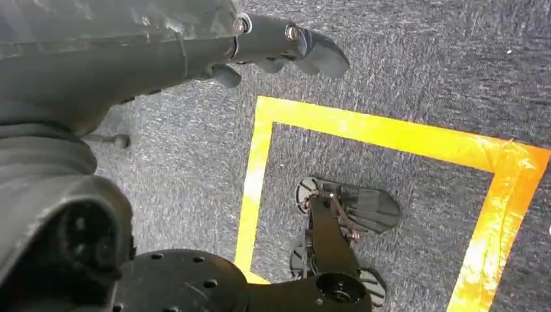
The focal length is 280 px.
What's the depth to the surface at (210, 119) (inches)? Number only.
30.0
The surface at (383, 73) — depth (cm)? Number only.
52.8
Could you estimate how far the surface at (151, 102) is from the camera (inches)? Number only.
34.7
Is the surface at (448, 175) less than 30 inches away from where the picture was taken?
yes
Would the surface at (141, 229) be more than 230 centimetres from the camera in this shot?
no
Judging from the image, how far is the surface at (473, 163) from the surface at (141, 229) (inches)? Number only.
39.0
